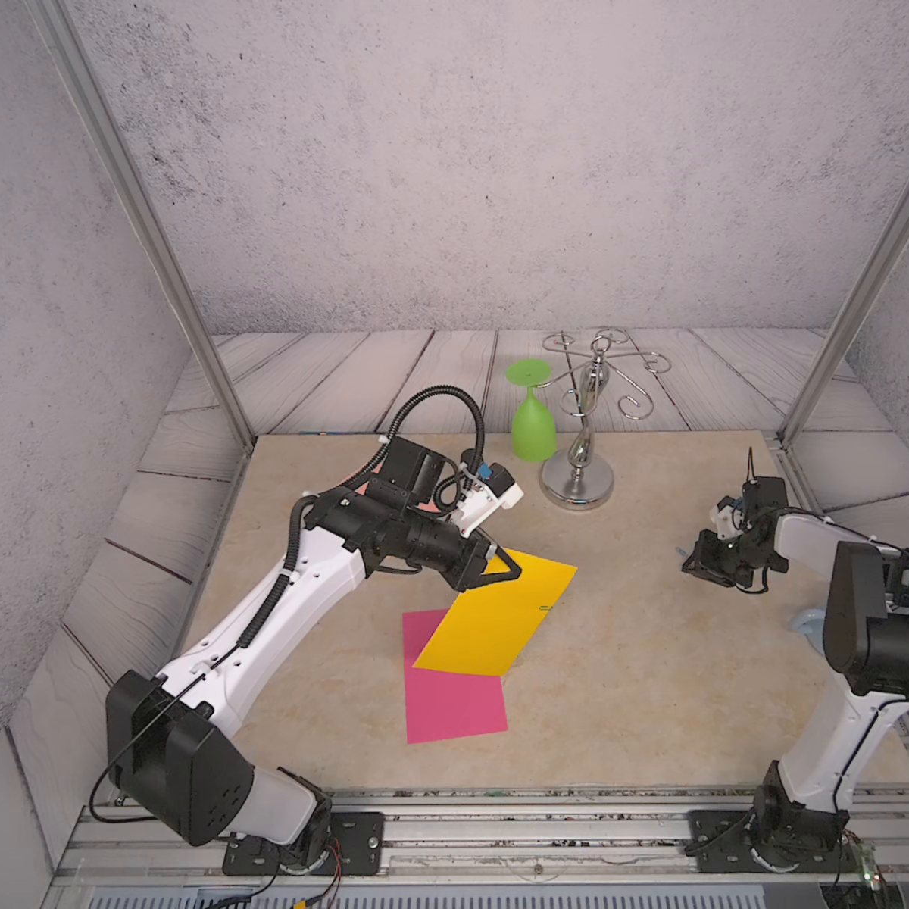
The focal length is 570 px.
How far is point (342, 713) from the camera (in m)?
0.86
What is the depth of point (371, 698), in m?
0.88
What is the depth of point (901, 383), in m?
0.94
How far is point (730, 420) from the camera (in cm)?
125.3
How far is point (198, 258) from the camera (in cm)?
96.2
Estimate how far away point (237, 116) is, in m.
0.81
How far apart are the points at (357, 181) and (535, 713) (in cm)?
85.5
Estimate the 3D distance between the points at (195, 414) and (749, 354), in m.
1.08
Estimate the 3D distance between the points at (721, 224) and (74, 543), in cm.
106.6
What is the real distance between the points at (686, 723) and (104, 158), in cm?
117.5
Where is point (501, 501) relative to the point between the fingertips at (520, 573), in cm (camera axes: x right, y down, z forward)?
-2.5, -9.1, -5.1
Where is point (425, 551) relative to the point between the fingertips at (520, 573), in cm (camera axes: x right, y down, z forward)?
-10.9, -3.9, -8.6
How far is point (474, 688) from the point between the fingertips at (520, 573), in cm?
27.7
